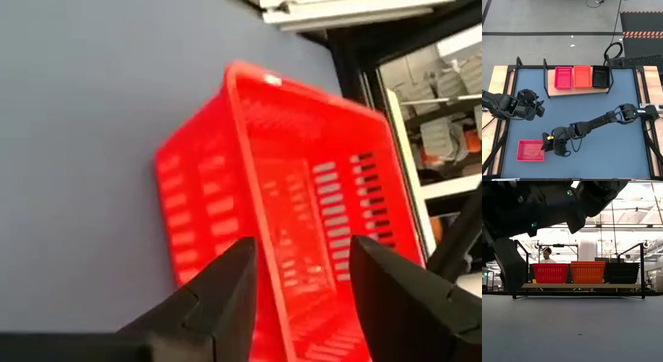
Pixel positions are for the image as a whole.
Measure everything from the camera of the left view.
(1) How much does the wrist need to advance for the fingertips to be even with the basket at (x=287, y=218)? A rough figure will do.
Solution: 102 millimeters
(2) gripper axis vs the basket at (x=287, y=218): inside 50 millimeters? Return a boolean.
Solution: true
